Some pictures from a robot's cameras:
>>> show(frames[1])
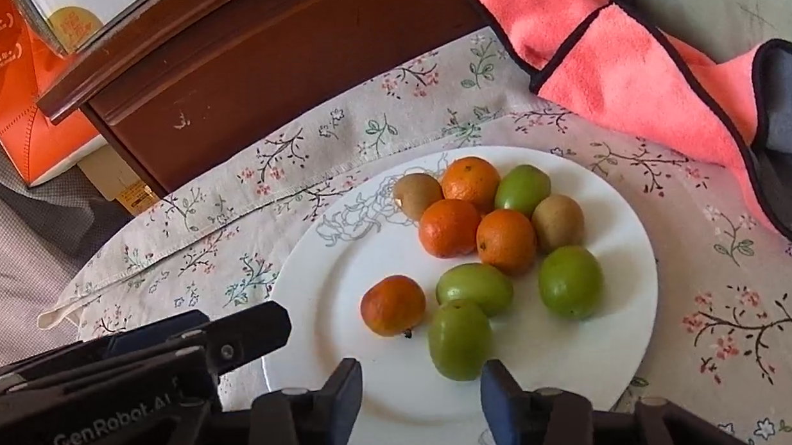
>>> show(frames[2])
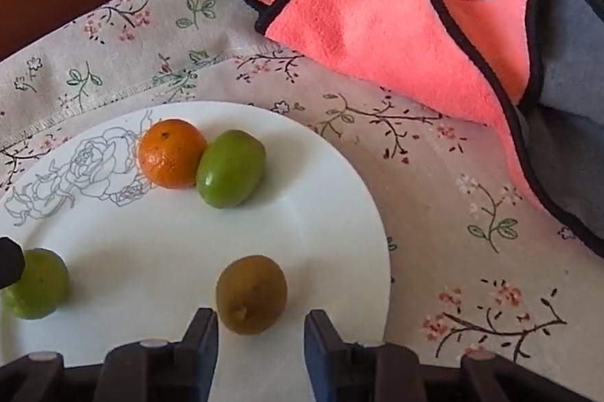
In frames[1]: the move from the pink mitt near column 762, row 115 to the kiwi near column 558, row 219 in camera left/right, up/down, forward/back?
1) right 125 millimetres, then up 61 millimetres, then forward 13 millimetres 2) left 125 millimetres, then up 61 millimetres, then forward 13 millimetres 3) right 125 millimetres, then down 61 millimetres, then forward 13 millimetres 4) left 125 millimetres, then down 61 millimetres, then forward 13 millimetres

4)

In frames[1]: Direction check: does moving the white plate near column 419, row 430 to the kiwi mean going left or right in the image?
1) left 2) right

2)

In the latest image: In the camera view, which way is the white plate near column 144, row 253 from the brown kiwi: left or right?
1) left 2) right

1)

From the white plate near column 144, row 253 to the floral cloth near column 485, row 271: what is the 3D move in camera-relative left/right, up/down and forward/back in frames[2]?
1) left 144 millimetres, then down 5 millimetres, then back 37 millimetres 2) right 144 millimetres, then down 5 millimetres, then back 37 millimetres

2)

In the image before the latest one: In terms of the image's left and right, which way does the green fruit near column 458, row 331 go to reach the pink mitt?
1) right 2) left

1)

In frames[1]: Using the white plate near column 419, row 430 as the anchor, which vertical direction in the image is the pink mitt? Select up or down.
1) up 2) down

1)

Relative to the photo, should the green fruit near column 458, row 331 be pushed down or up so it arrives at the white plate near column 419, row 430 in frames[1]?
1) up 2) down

2)

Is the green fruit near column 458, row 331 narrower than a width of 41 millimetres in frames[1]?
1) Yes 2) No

1)

